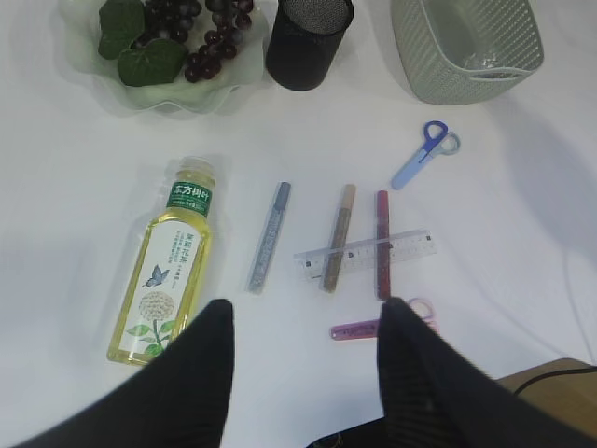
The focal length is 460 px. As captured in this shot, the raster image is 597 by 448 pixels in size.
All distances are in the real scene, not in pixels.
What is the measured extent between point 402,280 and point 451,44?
14.05 inches

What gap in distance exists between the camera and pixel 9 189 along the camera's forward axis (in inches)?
18.17

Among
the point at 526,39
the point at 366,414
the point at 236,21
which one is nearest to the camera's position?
the point at 366,414

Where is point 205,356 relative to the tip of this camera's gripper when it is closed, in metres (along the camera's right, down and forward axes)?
(-0.020, -0.003, -0.030)

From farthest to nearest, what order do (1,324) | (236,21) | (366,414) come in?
(236,21) → (366,414) → (1,324)

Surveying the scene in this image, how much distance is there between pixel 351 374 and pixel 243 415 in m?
0.12

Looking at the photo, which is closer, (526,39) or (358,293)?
(358,293)

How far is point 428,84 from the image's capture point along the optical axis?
1.897 feet

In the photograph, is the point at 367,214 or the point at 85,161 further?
the point at 367,214

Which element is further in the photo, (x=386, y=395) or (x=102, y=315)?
(x=102, y=315)

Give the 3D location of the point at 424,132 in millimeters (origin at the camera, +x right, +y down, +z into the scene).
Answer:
(164, -100, 598)

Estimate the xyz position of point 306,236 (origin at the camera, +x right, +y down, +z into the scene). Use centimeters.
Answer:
(0.9, 3.1, 51.5)

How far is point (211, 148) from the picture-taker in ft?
1.72

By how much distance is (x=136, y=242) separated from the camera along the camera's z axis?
1.548ft

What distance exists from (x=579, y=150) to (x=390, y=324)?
66.6 cm

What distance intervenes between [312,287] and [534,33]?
42.5 cm

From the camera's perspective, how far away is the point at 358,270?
51.4 centimetres

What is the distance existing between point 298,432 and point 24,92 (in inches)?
17.83

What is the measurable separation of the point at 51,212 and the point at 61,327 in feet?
0.38

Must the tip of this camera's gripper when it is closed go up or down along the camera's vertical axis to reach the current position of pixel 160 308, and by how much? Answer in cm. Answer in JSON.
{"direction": "down", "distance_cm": 5.4}

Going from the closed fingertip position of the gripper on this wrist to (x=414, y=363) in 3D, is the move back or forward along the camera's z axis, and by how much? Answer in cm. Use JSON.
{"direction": "back", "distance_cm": 3.2}

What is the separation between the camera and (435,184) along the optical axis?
0.58 m

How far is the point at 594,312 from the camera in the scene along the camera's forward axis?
0.57 meters

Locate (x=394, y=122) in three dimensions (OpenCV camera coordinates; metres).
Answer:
(0.123, -0.111, 0.594)

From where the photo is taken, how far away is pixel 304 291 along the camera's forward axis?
1.620 feet

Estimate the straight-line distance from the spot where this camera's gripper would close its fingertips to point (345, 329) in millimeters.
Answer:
382

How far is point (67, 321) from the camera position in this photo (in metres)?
0.43
